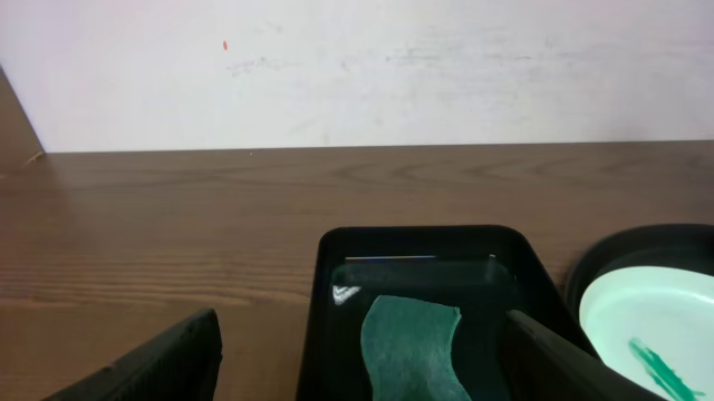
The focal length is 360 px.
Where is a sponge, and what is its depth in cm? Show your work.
Position in the image: (412, 345)
Opposite edges: (362, 348), (451, 348)
Apparent span = 451 − 362 = 89 px
Real span ≈ 6.1 cm
Distance = focal length × real span ÷ apparent span = 360 × 6.1 ÷ 89 = 24.7 cm
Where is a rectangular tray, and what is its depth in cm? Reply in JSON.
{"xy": [413, 232], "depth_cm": 34.2}
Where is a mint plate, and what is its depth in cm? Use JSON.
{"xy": [654, 318], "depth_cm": 28.6}
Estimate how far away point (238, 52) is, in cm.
54.3
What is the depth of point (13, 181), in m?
0.542
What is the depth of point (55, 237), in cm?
41.6
